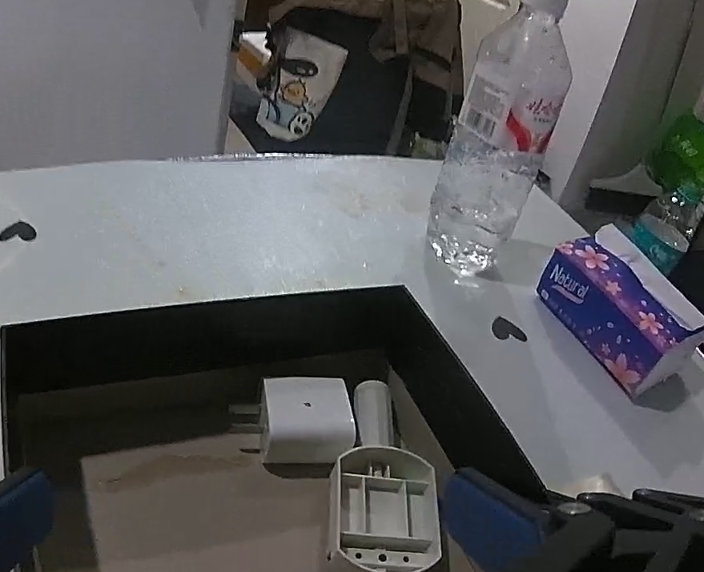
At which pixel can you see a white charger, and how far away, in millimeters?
(303, 419), 265 millimeters

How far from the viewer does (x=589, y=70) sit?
1550 millimetres

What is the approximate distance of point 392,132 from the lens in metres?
1.296

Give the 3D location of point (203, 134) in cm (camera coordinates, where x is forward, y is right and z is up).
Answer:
(116.7, -29.5, 31.3)

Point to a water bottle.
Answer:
(502, 134)

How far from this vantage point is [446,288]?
1.412 ft

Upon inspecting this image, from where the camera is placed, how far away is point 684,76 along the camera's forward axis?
5.249 ft

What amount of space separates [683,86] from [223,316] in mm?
1897

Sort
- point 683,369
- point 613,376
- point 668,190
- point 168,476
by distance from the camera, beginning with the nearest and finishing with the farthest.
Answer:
point 168,476 < point 613,376 < point 683,369 < point 668,190

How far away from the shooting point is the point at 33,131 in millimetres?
975

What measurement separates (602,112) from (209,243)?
1.505m

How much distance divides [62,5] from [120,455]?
36.36 inches

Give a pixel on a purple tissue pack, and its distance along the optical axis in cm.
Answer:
[622,323], 38.2 cm

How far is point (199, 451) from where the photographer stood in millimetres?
266

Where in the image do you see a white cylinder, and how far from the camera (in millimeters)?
(372, 412), 288 millimeters

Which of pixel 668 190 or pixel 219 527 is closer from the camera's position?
pixel 219 527

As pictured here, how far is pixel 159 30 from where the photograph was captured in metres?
0.989

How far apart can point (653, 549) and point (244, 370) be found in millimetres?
231

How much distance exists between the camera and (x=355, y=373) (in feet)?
1.021

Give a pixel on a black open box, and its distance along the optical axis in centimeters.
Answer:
[202,323], 25.8 centimeters

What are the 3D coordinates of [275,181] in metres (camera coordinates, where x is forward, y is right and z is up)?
(0.492, -0.062, 0.087)

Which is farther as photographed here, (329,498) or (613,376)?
(613,376)
